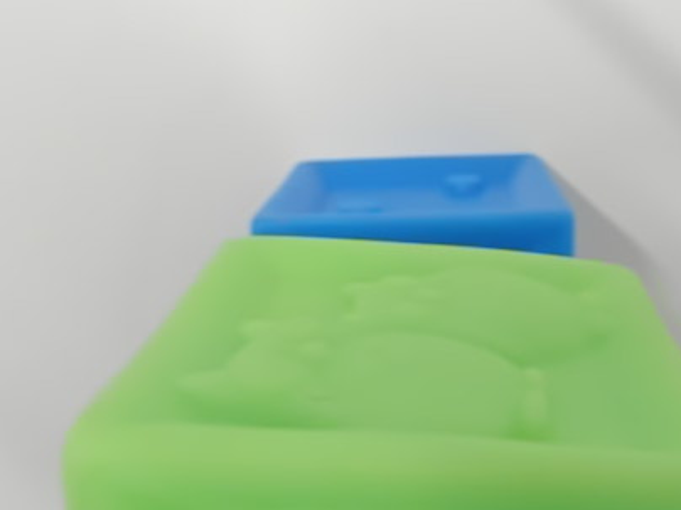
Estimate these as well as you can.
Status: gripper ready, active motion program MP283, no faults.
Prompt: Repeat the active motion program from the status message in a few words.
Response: MP283

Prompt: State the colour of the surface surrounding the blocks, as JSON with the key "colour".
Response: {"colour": "light grey"}

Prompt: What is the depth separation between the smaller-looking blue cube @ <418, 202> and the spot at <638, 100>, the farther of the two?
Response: About 2.7 cm

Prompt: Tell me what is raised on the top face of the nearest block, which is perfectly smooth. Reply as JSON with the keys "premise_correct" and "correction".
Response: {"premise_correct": false, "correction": "The top face of the nearest block is not smooth; it has raised, animal-like shapes on it."}

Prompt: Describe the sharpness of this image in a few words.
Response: Soft and somewhat blurry

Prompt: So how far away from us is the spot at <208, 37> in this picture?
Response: About 18.4 cm

